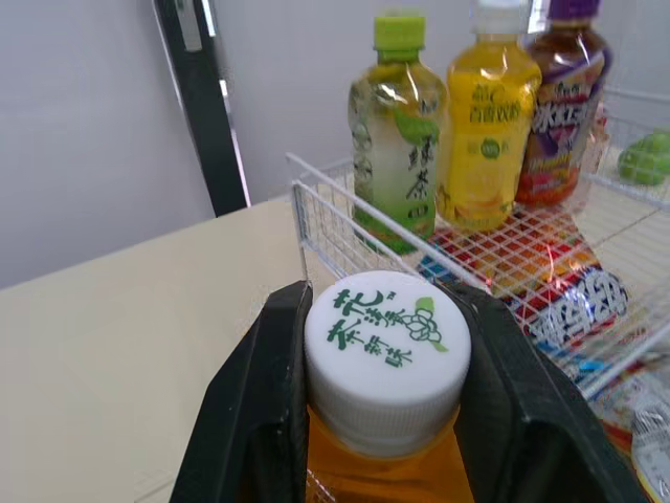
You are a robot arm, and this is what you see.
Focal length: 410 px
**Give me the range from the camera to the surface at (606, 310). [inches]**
approx. 13.2 in

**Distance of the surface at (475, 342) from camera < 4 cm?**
no

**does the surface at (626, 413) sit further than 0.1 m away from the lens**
yes

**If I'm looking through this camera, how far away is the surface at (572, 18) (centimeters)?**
approx. 25.9 cm

